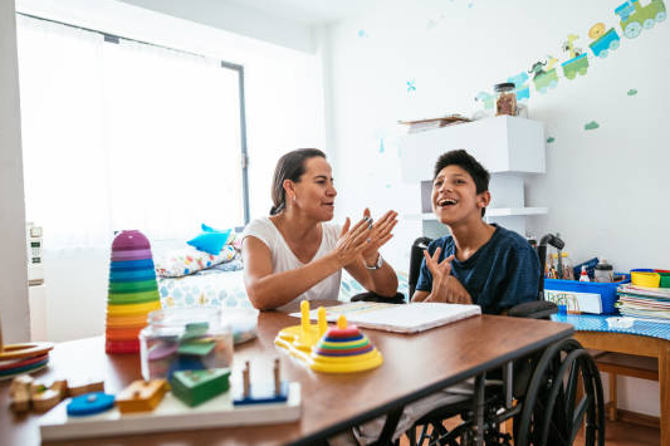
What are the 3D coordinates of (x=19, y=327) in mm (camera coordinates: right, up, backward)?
(-1402, -464, -2235)

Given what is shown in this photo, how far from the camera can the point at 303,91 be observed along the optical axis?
4228mm

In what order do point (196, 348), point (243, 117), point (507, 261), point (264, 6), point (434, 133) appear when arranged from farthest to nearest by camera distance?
point (243, 117)
point (264, 6)
point (434, 133)
point (507, 261)
point (196, 348)

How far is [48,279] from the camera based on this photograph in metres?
3.38

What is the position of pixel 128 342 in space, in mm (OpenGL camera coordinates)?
(-412, -239, -1007)

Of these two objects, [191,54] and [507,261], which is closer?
[507,261]

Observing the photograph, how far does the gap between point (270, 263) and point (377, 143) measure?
2208 mm

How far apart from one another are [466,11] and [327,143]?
1425 millimetres

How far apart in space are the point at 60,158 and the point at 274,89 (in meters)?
1.87

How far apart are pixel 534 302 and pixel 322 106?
2.99m

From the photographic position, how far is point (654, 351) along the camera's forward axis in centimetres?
188

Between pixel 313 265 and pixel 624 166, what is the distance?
5.90ft

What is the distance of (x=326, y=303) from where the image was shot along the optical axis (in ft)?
5.05

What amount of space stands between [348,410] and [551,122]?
2487 mm

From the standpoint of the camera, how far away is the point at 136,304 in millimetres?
1005

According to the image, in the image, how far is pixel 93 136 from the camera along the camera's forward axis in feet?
11.9

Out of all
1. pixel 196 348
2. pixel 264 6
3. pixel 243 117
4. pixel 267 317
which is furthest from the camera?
pixel 243 117

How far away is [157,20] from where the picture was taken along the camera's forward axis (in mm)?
3347

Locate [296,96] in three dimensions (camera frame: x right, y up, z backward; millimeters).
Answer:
(-328, 1067, -4305)

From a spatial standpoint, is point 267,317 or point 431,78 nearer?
point 267,317

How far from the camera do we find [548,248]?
2701mm

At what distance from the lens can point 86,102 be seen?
11.8ft

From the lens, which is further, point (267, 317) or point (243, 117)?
point (243, 117)
